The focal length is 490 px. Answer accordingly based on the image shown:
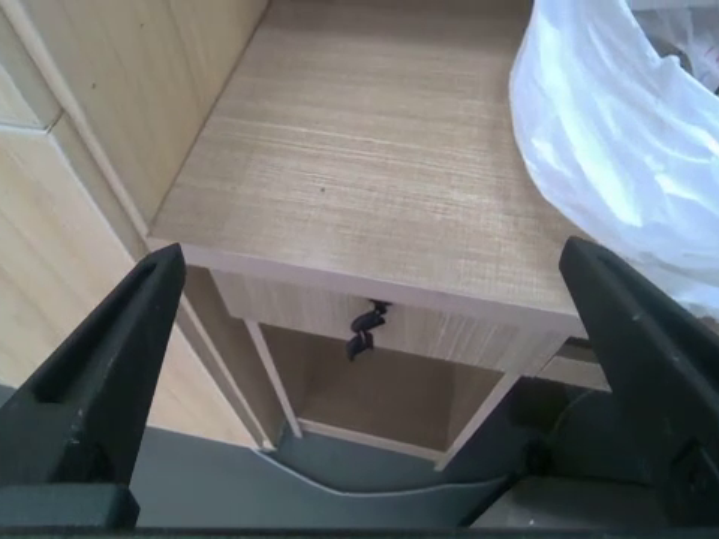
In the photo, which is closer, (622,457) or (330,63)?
(330,63)

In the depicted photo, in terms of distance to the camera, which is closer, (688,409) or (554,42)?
(688,409)

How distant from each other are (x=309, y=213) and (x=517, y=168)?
6.63 inches

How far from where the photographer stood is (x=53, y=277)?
400mm

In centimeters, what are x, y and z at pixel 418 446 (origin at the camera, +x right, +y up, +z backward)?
(9.9, -30.9, -84.6)

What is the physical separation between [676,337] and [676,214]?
213 millimetres

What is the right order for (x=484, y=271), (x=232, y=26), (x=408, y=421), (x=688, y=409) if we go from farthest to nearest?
(x=408, y=421), (x=232, y=26), (x=484, y=271), (x=688, y=409)

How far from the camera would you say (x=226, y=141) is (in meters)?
0.402

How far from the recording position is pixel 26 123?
0.813 feet

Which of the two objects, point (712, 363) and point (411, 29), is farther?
point (411, 29)

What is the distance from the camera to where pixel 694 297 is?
31.0 cm

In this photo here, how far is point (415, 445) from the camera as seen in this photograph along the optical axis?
2.780ft

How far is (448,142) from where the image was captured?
408 mm

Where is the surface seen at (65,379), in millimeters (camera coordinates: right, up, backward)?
(-53, -20, -82)

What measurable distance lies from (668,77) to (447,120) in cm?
17.5

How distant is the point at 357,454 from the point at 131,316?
3.032 ft

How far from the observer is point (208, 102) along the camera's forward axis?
0.415 meters

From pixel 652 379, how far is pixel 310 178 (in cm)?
31.5

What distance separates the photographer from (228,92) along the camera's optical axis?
433mm

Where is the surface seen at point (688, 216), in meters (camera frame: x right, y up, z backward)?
(0.176, 0.029, -0.275)

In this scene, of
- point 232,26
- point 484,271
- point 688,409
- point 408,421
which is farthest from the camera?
point 408,421

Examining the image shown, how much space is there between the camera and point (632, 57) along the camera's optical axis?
29.7 centimetres

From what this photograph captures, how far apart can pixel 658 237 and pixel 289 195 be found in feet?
0.797
